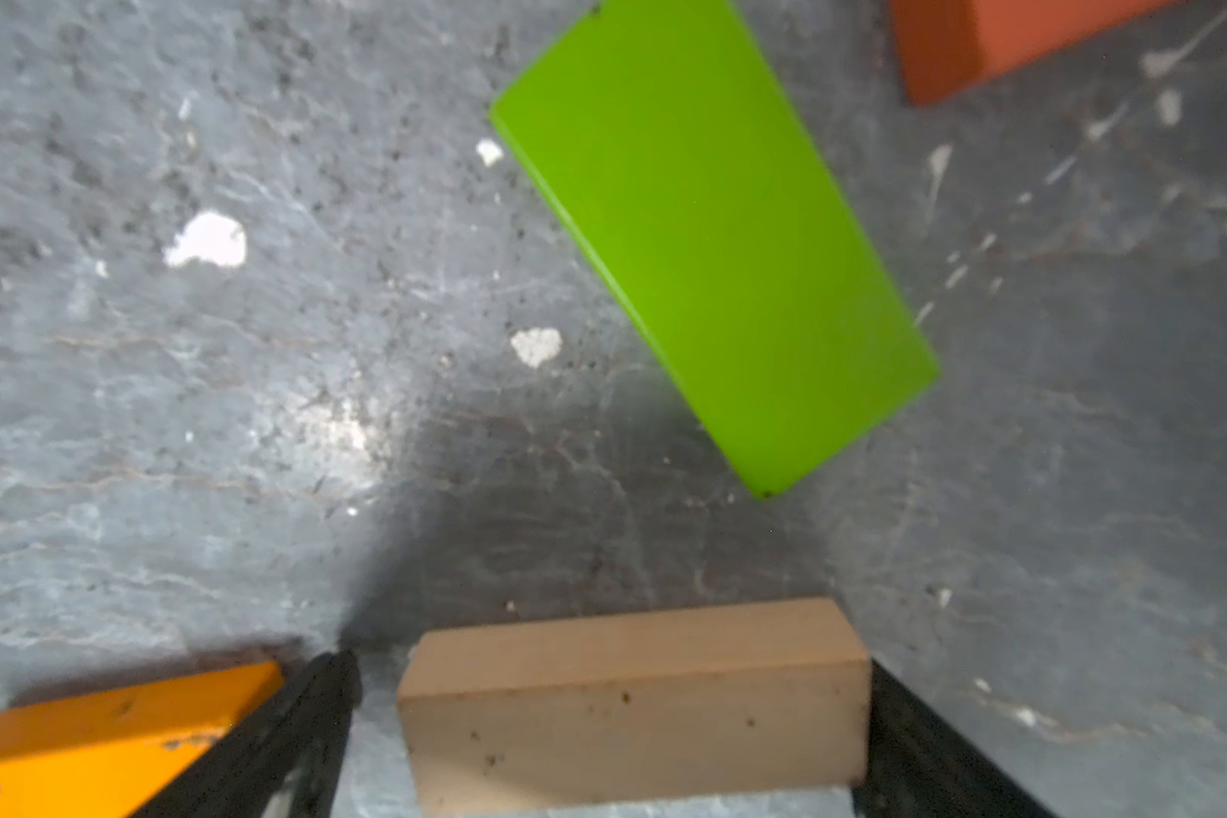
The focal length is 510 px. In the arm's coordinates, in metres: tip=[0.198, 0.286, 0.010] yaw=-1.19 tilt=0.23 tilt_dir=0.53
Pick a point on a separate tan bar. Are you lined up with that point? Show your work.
Separate tan bar: pixel (691, 701)
Where the gripper would land: (591, 679)
Offset right in the picture ≈ 0.016 m
Offset up in the picture ≈ 0.008 m (measured parallel to the ground, though from here the point appears below the landing spot)
Picture right, in the arm's axes = (cos(yaw), sin(yaw)) = (cos(-1.19), sin(-1.19)) = (0.372, -0.928)
Picture up, in the arm's axes = (-sin(yaw), cos(yaw)) = (0.928, 0.372)
Move = offset right * picture right + offset up * picture up = 0.016 * (0.372, -0.928) + 0.008 * (0.928, 0.372) = (0.013, -0.012) m
Goal = tip + move = (0.198, 0.286) + (0.013, -0.012) = (0.211, 0.274) m
Length of the move = sqrt(0.013^2 + (-0.012)^2) = 0.018 m
Lined up (within 0.02 m)? 0.018 < 0.02, so yes
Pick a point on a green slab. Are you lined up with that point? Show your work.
Green slab: pixel (651, 126)
Where the gripper would land: (591, 679)
Offset right in the picture ≈ 0.008 m
Offset up in the picture ≈ 0.085 m
Picture right, in the arm's axes = (cos(yaw), sin(yaw)) = (cos(-1.19), sin(-1.19)) = (0.372, -0.928)
Picture up, in the arm's axes = (-sin(yaw), cos(yaw)) = (0.928, 0.372)
Move = offset right * picture right + offset up * picture up = 0.008 * (0.372, -0.928) + 0.085 * (0.928, 0.372) = (0.082, 0.024) m
Goal = tip + move = (0.198, 0.286) + (0.082, 0.024) = (0.280, 0.310) m
Length of the move = sqrt(0.082^2 + 0.024^2) = 0.085 m
Lined up (within 0.02 m)? 0.085 >= 0.02, so no
